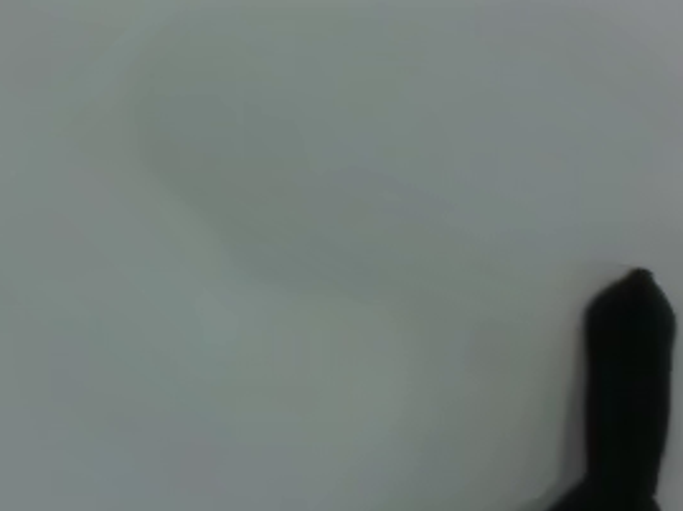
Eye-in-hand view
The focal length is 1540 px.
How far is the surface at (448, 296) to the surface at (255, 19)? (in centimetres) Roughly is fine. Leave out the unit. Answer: 7
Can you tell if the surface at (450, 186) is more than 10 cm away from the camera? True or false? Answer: True.
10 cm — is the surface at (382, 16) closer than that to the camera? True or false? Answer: False.
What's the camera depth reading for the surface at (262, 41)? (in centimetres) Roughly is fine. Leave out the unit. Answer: 29
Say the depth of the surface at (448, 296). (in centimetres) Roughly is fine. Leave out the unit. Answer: 27
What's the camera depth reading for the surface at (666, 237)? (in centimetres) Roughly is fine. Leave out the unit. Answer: 28
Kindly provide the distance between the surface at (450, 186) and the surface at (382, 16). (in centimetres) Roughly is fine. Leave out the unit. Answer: 4
